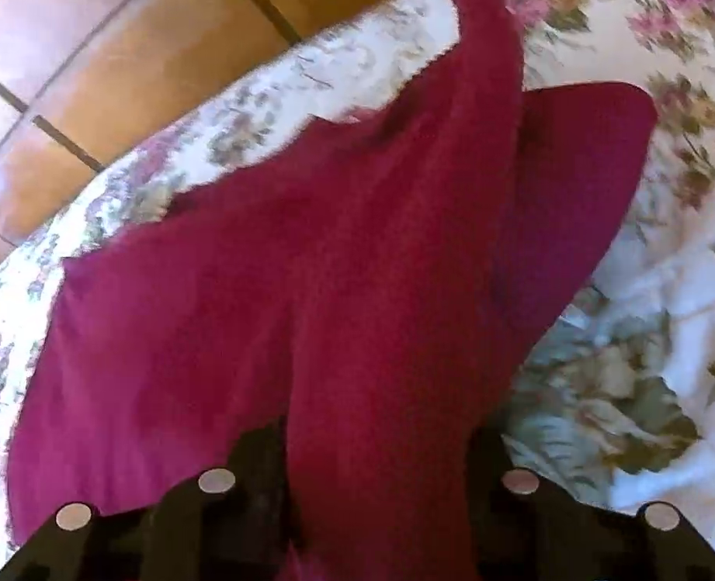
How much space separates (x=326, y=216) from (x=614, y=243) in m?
0.125

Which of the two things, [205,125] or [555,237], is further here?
[205,125]

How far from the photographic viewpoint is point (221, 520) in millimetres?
74

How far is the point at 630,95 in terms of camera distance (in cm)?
15.0

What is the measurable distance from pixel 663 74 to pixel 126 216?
0.450 meters

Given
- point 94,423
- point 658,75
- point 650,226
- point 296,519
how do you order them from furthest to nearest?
point 94,423, point 658,75, point 650,226, point 296,519

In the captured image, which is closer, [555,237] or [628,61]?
[555,237]

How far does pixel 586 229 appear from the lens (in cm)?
13.9

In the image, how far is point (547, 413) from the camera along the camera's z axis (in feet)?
0.480

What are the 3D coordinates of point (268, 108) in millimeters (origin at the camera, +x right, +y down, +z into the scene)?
(-71, -143, 353)

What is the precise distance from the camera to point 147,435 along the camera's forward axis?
204mm

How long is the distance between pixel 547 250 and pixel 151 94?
1.844ft

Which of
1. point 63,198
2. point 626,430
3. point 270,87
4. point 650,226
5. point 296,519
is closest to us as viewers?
point 296,519

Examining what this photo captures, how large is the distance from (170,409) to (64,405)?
0.426ft

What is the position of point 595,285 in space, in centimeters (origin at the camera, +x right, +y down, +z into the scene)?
(8.6, -0.2, 15.7)

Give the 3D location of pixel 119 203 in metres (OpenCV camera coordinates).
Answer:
(-0.247, -0.089, 0.446)

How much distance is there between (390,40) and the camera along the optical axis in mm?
306

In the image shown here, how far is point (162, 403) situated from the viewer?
210mm

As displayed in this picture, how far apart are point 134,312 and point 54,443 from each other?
0.110 meters

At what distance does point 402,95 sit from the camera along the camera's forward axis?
219mm

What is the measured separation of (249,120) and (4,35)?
0.427 metres

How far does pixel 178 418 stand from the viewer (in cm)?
19.9
